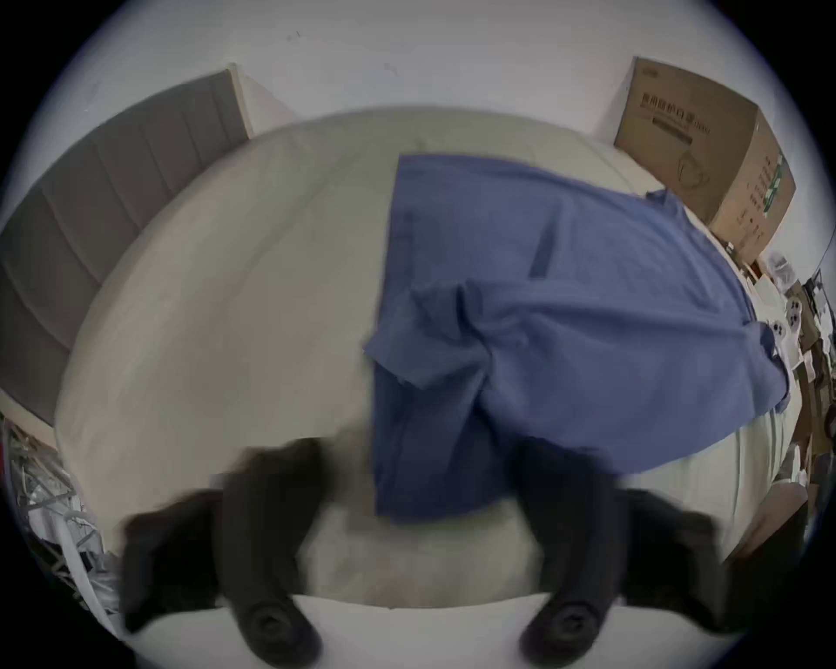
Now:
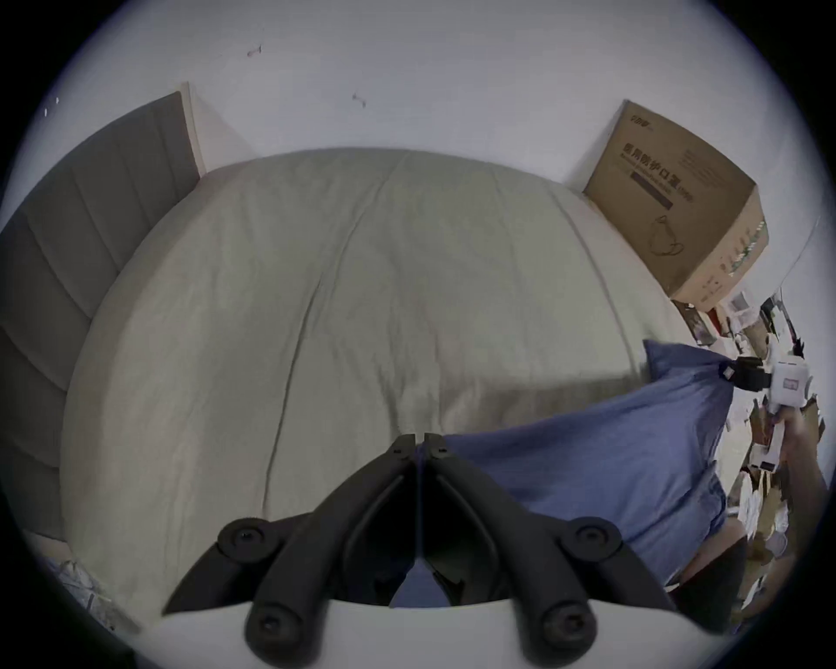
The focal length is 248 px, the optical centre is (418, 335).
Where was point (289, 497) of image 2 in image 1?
[277, 268]
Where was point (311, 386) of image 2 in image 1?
[333, 196]
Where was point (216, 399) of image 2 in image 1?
[242, 221]
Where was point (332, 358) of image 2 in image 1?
[357, 182]
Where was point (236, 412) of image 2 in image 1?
[256, 223]
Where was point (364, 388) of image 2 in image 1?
[382, 192]
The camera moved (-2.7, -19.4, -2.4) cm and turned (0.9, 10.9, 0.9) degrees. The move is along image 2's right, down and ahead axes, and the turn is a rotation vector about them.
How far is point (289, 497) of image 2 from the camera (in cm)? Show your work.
Same point in image 1: (277, 268)
Lens distortion: too large to triangulate
Estimated depth ≈ 17.3 cm
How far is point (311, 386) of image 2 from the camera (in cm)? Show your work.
Same point in image 1: (333, 196)
Lens distortion: too large to triangulate
Estimated depth ≈ 23.2 cm
